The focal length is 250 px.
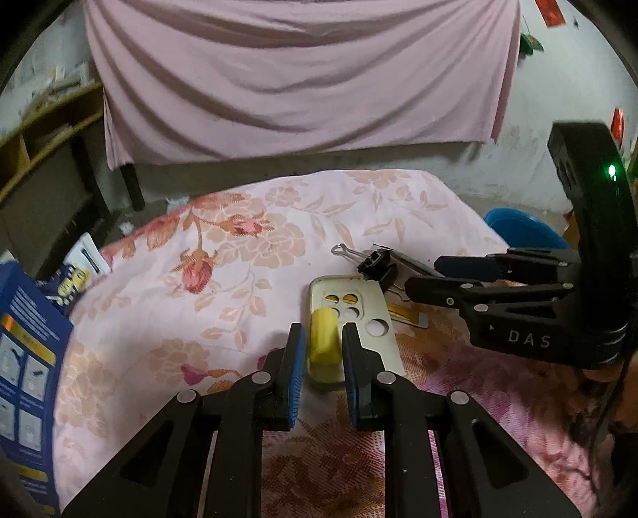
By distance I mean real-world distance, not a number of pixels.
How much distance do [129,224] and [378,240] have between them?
1.162 m

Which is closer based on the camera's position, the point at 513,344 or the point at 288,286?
the point at 513,344

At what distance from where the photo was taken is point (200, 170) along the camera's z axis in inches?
37.20

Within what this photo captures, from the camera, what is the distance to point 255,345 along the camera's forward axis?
4.90 inches

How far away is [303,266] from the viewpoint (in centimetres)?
17.7

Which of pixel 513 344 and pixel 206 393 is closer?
pixel 513 344

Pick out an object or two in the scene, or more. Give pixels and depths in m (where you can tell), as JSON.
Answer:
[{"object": "cream phone case", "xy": [373, 343]}, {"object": "small yellow block", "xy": [324, 337], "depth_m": 0.116}, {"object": "floral bedspread", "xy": [199, 279], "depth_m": 0.155}]

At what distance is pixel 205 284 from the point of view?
0.153 meters

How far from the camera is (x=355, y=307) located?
146 mm

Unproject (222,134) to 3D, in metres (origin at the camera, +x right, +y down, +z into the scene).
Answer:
(-0.358, -0.491, 0.749)

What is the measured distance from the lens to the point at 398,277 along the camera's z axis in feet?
0.578

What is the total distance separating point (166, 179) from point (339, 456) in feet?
4.007

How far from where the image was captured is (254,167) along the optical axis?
0.993m

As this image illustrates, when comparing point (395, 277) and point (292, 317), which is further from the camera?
point (395, 277)

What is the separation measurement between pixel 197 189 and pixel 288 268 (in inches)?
42.32

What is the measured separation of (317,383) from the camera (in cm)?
10.7

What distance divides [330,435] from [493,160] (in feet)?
5.095

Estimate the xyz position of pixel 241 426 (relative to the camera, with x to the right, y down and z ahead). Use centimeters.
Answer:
(-2.1, 4.2, 5.3)
